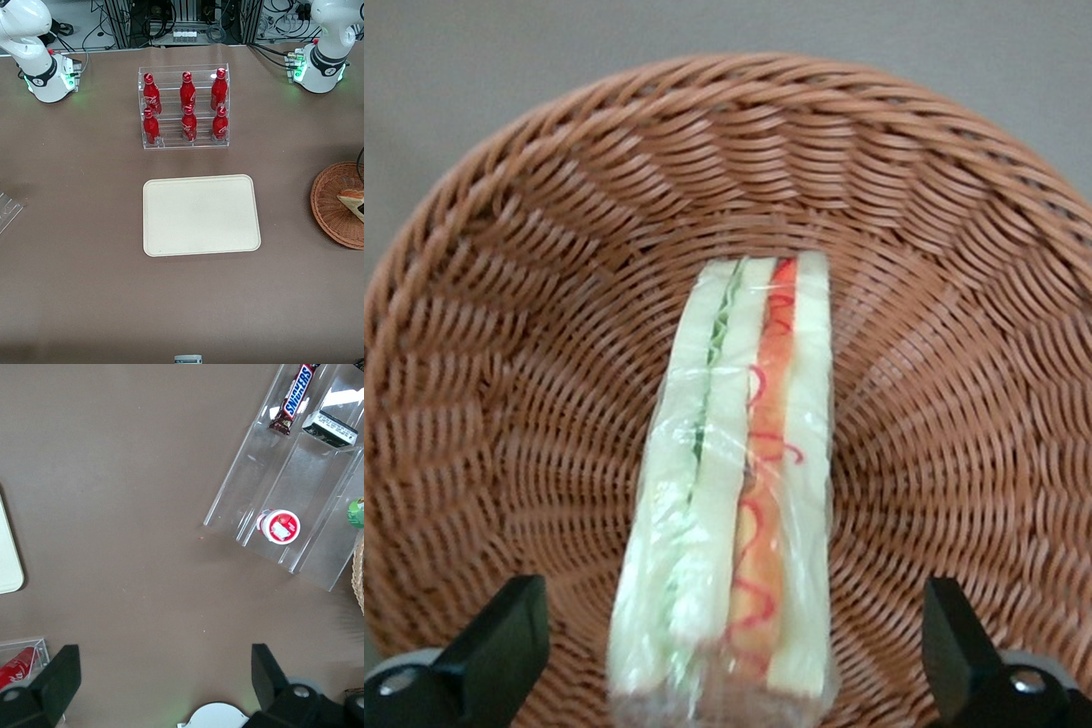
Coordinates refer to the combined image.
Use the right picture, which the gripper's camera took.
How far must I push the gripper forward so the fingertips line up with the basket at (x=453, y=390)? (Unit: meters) 0.086 m
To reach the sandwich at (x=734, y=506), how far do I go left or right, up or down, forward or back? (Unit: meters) Left by 0.001 m; up by 0.020 m; forward by 0.004 m
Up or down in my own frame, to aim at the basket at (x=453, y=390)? Up
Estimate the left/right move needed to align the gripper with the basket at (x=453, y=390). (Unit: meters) Left by 0.114 m
